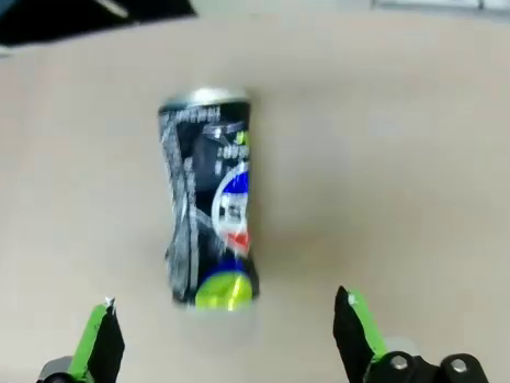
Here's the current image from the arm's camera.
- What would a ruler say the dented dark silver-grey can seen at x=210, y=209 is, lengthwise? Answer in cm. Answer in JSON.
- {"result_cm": 11.1}
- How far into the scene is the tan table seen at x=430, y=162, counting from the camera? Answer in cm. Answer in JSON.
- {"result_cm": 21.7}
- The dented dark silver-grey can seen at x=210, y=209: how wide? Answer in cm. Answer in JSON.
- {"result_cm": 3.9}
